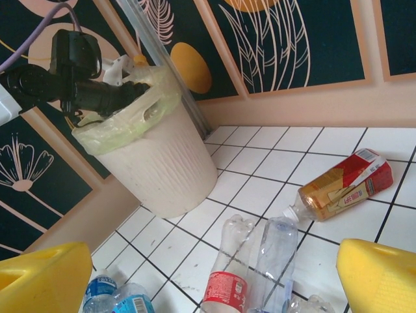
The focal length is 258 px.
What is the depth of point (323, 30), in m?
0.502
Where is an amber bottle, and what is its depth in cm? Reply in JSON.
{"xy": [345, 186], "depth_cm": 40.9}
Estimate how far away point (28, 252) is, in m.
0.682
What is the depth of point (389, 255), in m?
0.075
